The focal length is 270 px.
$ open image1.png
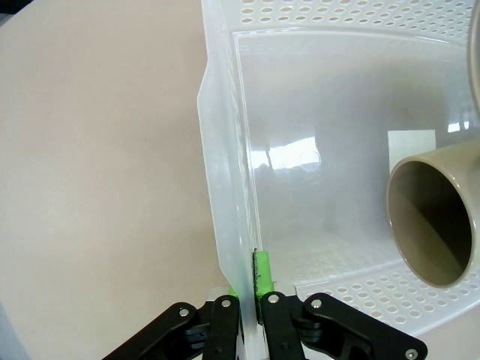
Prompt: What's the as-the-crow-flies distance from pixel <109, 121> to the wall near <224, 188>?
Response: 0.170 m

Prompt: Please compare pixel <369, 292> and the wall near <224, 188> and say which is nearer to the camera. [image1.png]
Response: The wall near <224, 188>

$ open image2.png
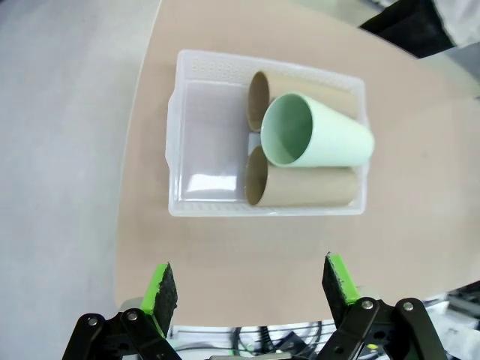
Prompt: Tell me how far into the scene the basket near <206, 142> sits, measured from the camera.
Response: 0.400 m

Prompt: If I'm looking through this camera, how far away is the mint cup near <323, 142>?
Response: 0.276 m

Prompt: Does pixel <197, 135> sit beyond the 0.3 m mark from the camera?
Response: Yes

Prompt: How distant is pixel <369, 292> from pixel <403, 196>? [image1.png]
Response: 0.080 m

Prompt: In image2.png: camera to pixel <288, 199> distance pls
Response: 0.346 m

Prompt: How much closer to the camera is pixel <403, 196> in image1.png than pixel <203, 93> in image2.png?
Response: 0.217 m

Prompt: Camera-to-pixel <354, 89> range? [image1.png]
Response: 0.186 m

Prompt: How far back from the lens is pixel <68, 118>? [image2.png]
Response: 1.081 m

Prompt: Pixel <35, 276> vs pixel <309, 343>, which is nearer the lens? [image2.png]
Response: Pixel <309, 343>

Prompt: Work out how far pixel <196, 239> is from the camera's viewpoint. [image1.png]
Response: 0.230 m

